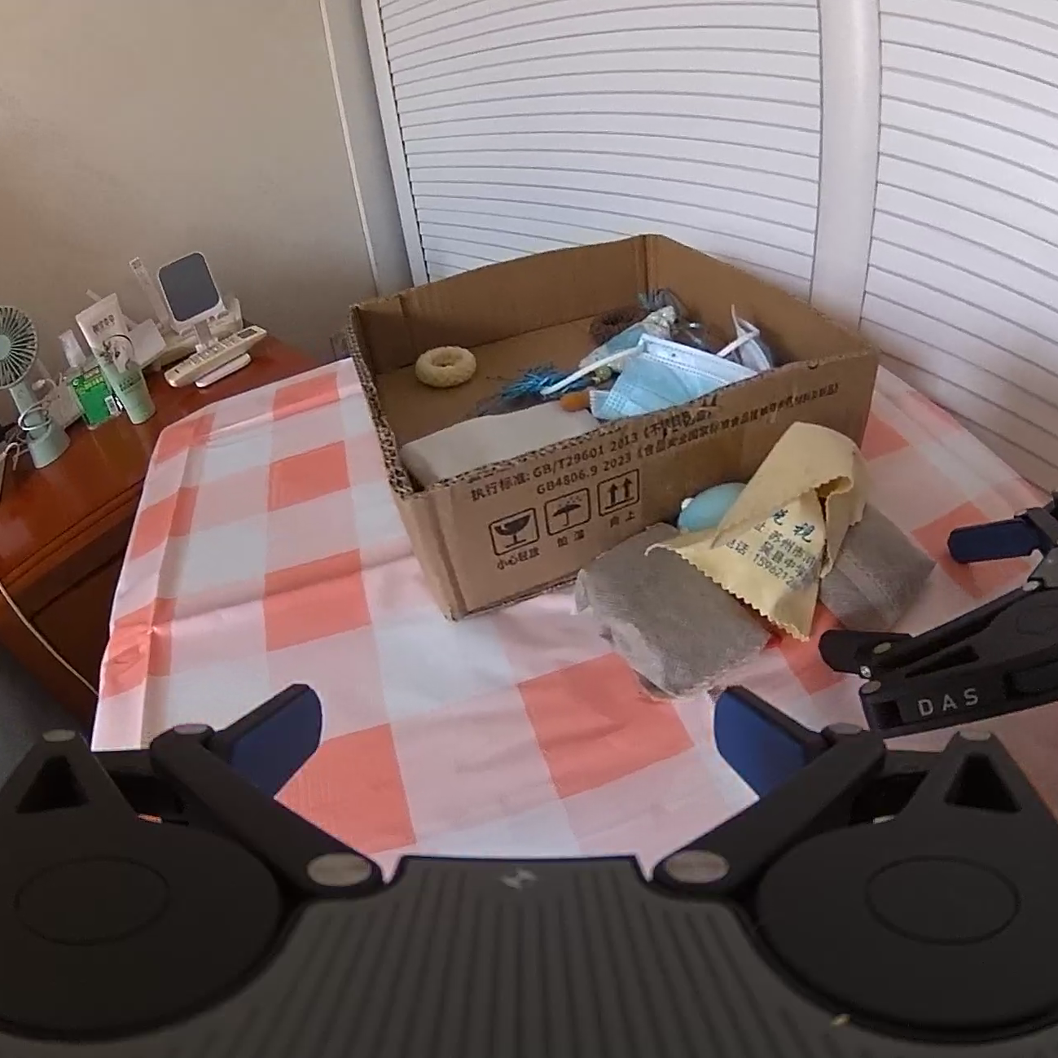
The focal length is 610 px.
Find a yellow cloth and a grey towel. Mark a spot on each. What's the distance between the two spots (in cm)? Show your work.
Yellow cloth: at (779, 538), depth ≈ 23.2 cm
Grey towel: at (671, 623), depth ≈ 23.3 cm
Offset across the image ≈ 5.7 cm
Depth offset = 23.3 - 23.2 = 0.1 cm
Distance = sqrt(offset across the image^2 + depth offset^2) = sqrt(5.7^2 + 0.1^2) = 5.7 cm
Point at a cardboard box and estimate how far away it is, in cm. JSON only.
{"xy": [508, 531], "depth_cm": 25.0}
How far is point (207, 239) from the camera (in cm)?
77.6
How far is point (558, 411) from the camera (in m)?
0.343
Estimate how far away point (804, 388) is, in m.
0.259
